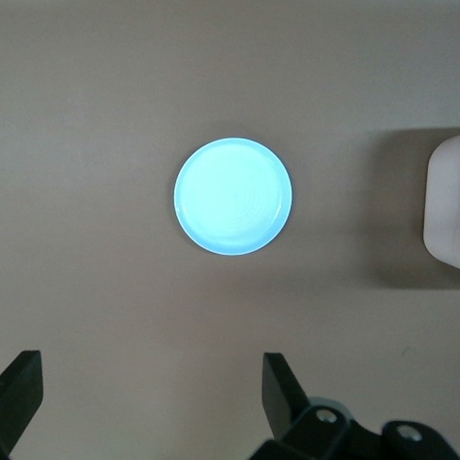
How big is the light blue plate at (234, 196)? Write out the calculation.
Physical span: about 19.0 cm
Edges: (173, 196), (292, 196)
Span in the image = 292 - 173 = 119 px
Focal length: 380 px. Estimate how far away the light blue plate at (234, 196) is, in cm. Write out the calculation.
Distance = focal length * physical span / span in the image = 380 * 19.0 / 119 = 60.7 cm
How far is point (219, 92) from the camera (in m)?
0.60
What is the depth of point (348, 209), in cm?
61.0
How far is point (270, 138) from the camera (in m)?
0.60
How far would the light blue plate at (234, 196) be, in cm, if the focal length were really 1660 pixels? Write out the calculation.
Distance = focal length * physical span / span in the image = 1660 * 19.0 / 119 = 265.0 cm
